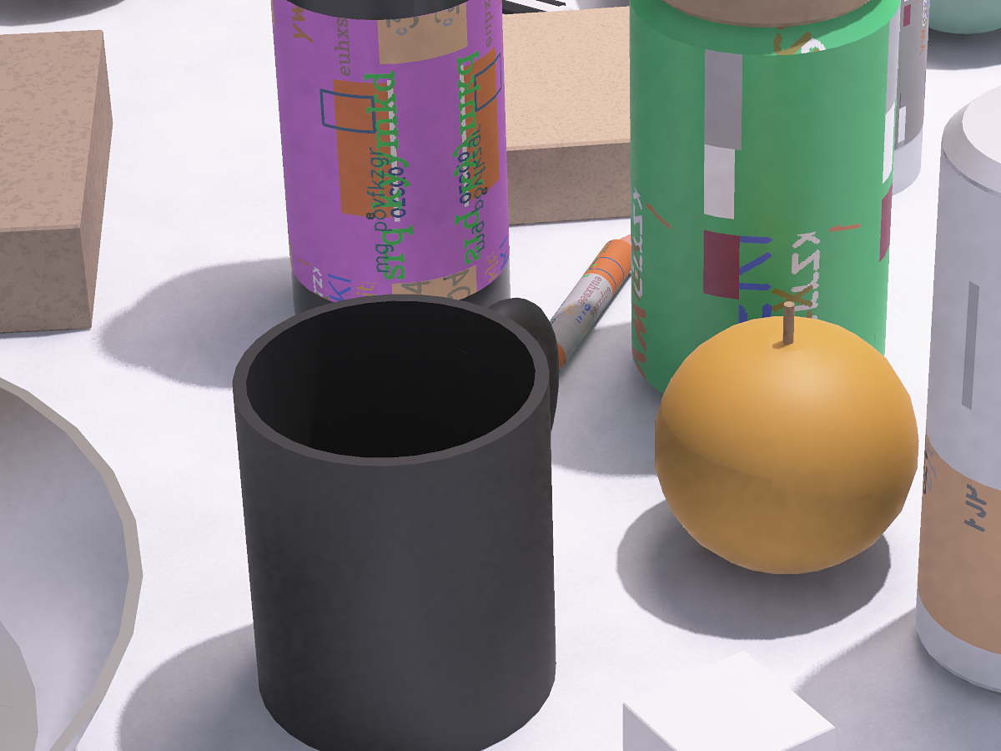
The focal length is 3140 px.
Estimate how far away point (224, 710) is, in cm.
71.2
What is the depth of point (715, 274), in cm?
77.5
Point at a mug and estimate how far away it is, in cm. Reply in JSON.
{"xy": [403, 545], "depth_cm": 66.1}
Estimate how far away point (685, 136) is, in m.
0.759
